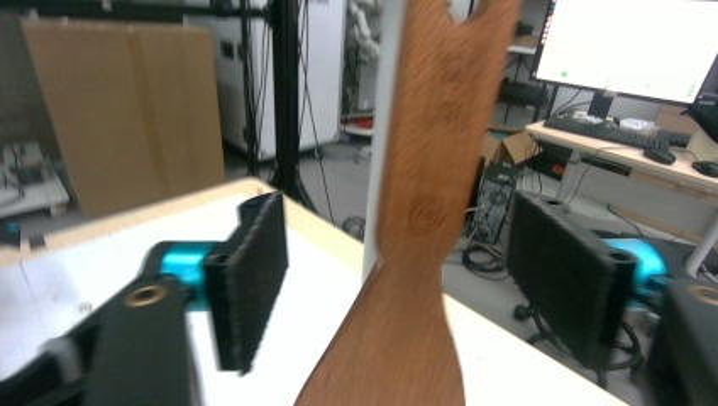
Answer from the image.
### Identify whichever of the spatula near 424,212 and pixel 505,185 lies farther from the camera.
pixel 505,185

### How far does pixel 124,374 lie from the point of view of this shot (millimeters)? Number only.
49

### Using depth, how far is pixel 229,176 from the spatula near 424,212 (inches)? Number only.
96.6

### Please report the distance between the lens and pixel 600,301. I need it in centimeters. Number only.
6.6

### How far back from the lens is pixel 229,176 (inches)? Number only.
94.0

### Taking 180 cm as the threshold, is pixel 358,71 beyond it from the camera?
yep

